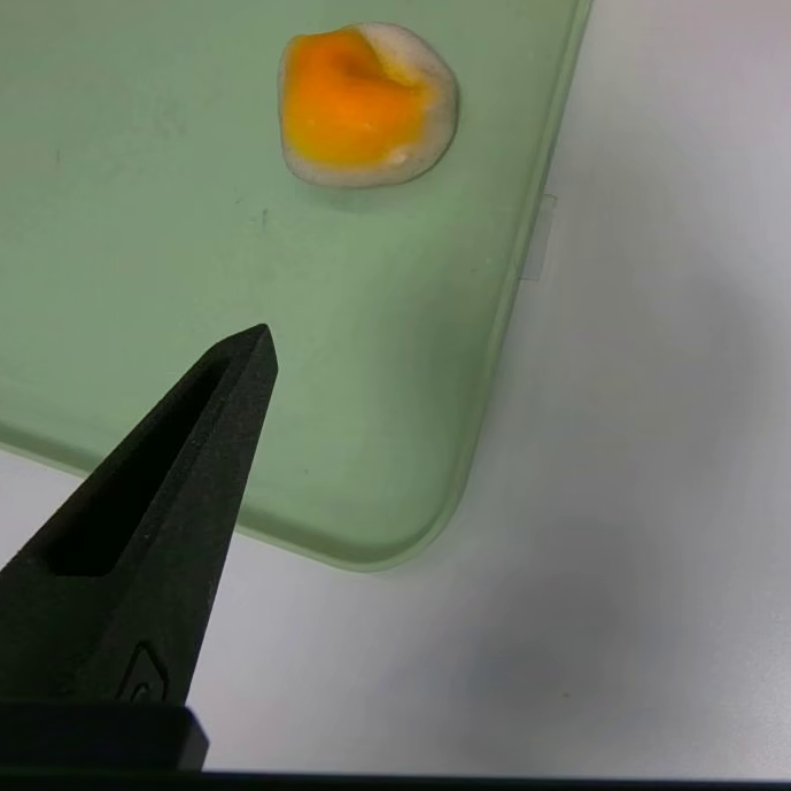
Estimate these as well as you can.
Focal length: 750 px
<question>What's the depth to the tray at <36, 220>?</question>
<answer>32.1 centimeters</answer>
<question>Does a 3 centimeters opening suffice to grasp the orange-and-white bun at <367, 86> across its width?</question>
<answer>No</answer>
